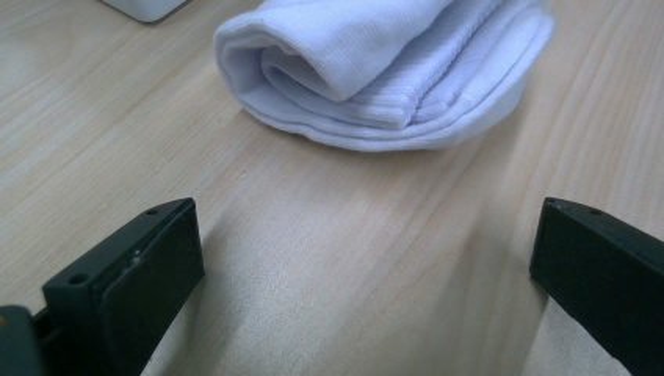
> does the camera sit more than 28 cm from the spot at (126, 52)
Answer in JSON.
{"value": false}
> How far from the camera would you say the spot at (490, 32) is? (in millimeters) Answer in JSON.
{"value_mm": 96}
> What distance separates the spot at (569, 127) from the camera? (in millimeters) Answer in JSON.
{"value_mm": 120}
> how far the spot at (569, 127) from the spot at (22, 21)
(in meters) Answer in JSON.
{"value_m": 0.221}
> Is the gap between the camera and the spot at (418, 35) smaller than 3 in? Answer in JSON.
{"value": false}
